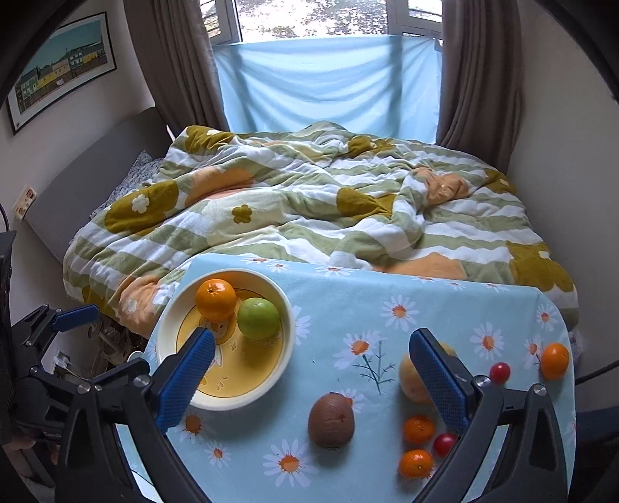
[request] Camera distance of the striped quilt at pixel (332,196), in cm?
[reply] approx. 69.0 centimeters
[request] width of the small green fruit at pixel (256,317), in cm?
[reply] approx. 5.2 centimeters
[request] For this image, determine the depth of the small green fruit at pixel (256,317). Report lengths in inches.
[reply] approx. 10.5 inches
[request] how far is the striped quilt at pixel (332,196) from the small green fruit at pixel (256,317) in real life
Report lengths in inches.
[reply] approx. 20.3 inches
